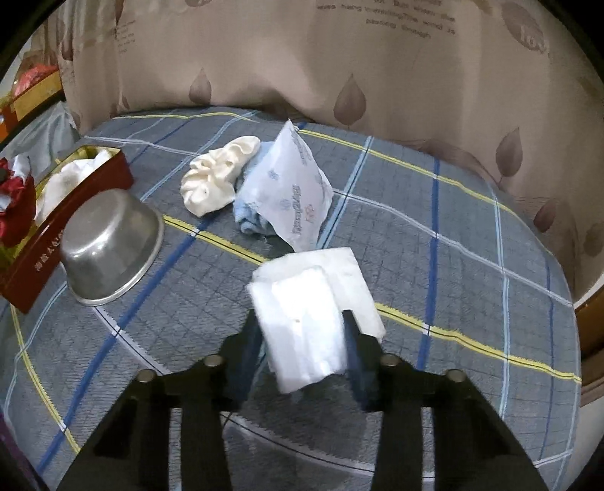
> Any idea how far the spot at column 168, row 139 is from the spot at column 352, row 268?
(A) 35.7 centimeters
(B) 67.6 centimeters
(A)
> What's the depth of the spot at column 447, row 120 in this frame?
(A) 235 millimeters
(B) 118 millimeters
(A)
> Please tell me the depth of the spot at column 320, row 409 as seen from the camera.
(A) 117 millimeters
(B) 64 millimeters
(A)
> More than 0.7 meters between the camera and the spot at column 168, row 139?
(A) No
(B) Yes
(A)
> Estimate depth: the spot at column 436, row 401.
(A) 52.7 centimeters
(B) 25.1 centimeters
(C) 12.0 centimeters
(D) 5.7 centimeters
(D)
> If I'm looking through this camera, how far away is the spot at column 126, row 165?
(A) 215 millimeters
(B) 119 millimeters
(A)
